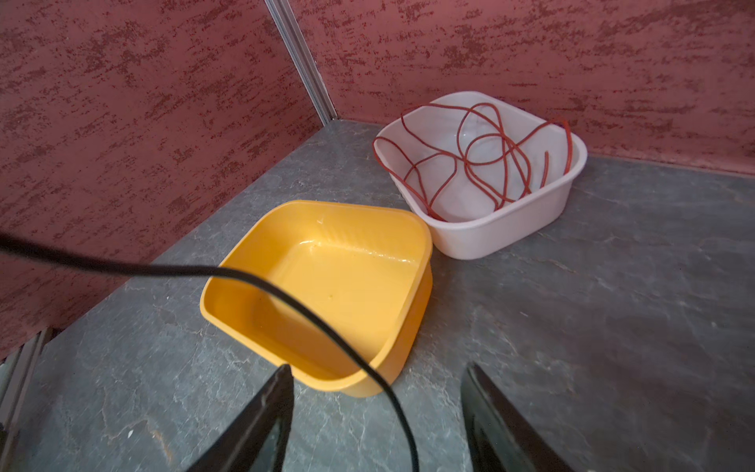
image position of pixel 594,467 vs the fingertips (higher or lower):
lower
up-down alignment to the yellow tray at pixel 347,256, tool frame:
down 9.4 centimeters
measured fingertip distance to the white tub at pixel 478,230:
17.0 centimeters
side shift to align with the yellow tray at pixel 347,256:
left 2.9 centimeters
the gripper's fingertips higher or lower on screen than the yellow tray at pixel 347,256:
lower
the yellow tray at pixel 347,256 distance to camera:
33.9 centimeters
